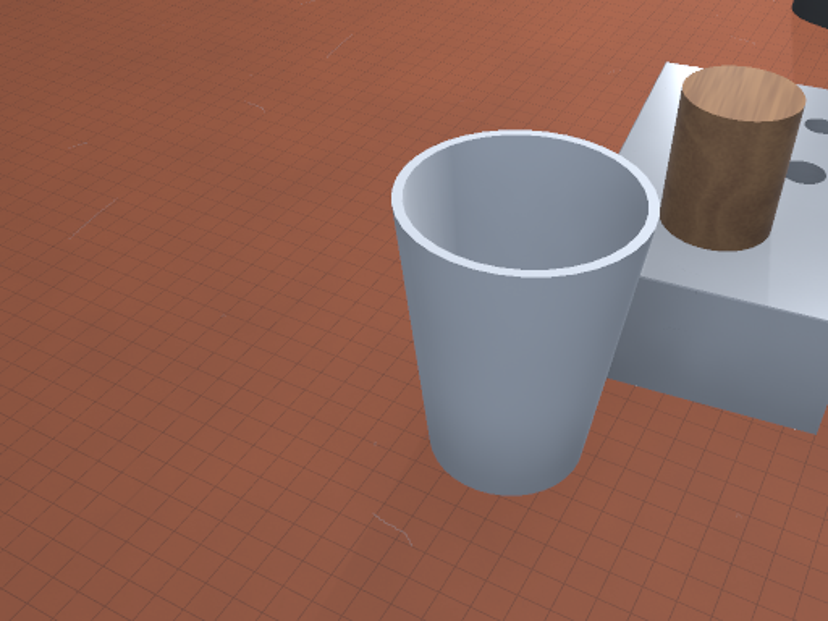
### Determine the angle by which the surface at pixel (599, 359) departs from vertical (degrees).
7

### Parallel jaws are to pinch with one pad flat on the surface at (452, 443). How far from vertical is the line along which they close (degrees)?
83

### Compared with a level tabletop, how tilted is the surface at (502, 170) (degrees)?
83

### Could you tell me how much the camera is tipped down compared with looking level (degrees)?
40

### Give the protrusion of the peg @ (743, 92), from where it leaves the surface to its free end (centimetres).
4.9

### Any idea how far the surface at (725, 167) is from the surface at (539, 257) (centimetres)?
6.6

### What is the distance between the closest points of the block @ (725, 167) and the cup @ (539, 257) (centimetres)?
1.0

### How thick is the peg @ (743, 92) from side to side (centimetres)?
3.9

